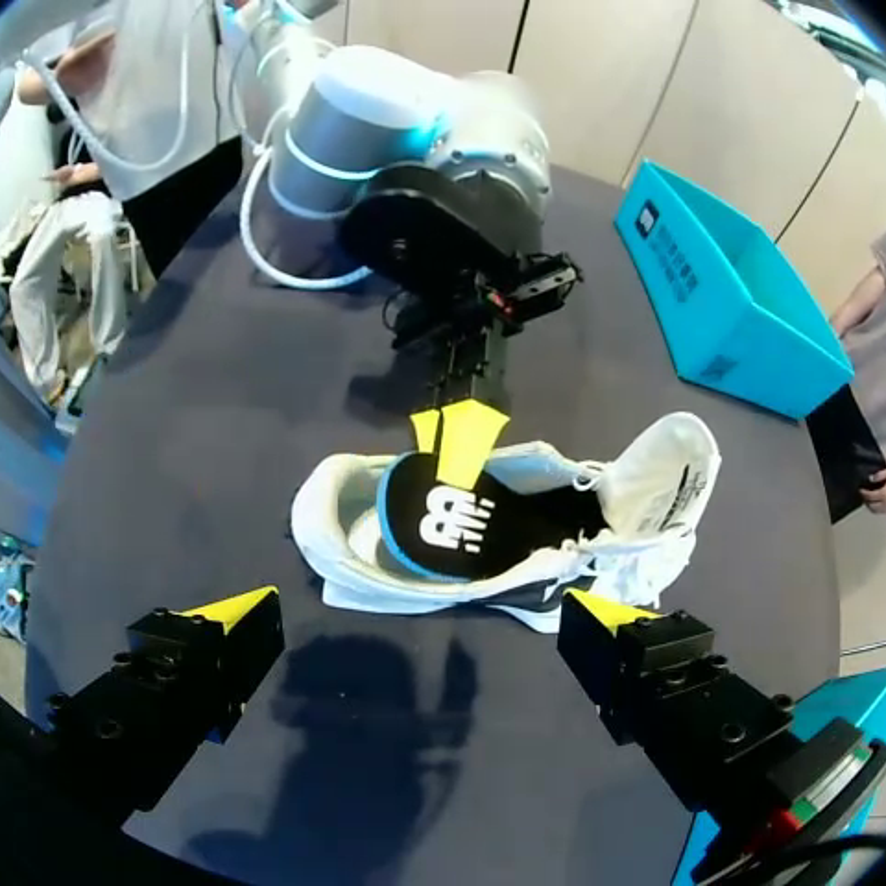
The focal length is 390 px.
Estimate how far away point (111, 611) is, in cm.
21.6
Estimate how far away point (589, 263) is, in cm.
45.6
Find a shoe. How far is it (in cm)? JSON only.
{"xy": [648, 497], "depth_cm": 16.9}
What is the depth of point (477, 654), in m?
0.244
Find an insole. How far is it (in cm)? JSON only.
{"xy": [447, 534], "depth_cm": 17.4}
